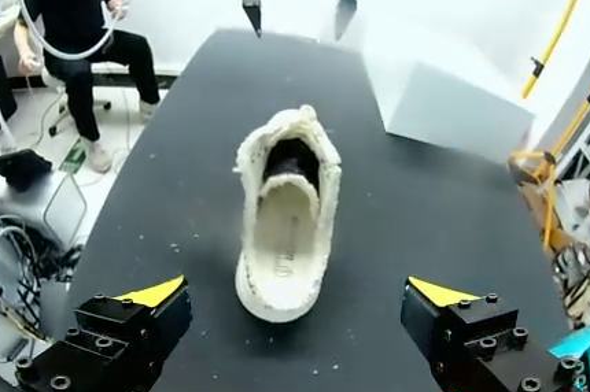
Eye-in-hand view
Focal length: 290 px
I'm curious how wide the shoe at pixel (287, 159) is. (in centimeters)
~7.9 cm
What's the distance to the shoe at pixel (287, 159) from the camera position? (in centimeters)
~28.6 cm
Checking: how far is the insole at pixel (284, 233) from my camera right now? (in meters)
~0.281 m
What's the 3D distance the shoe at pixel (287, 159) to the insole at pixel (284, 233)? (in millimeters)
~73 mm
